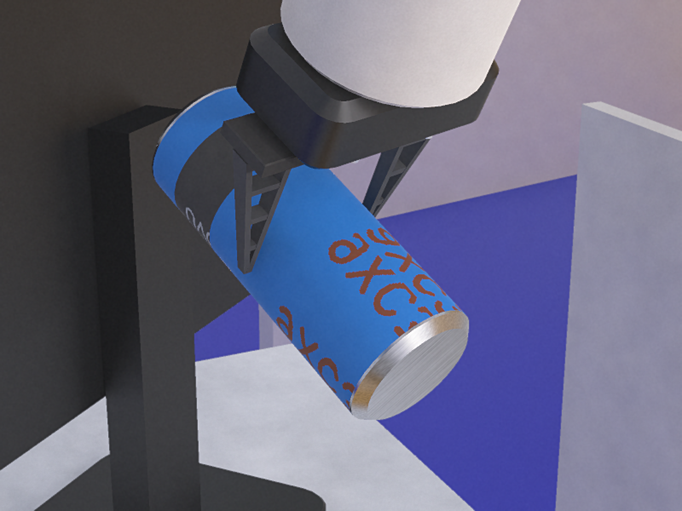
Prompt: How far is the can @ column 319, row 268 away from the spot at column 645, row 292 in cm? Digits only.
Response: 73.4

Prompt: How far is the spot at column 255, row 138 away from the spot at column 280, row 149 in cm? Digits only.
Response: 0.9

Prompt: How far is the spot at column 89, row 471 away from the spot at column 34, row 370 in cm? Digits only.
Response: 23.3

Prompt: How far is the spot at column 63, row 498 away from the spot at column 354, row 185 in cm? Digits only.
Response: 297.5

Prompt: For this image, determine the depth of the can @ column 319, row 268. Answer in cm. Digits only.
Response: 46.7

